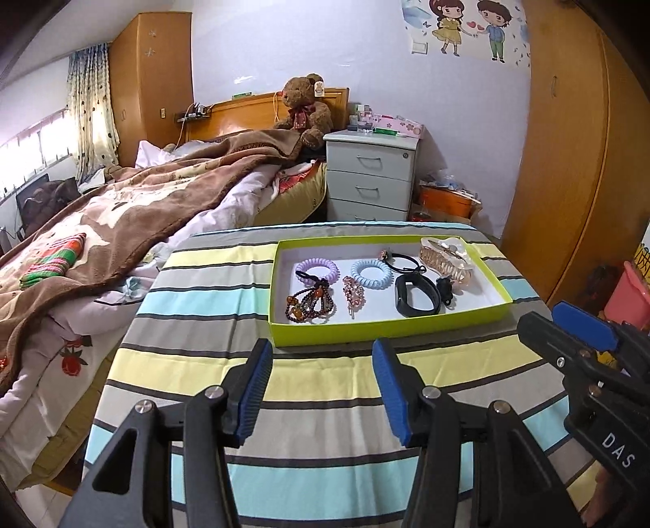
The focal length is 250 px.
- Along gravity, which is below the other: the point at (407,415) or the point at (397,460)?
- The point at (397,460).
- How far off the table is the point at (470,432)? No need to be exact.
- Roughly 0.12 meters.
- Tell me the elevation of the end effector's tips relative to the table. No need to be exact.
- Roughly 0.09 meters.
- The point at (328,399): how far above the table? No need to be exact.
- Roughly 0.00 meters.
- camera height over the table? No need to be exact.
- Roughly 0.20 meters.
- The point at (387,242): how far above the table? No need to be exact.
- Roughly 0.02 meters.
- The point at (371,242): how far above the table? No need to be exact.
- Roughly 0.02 meters.
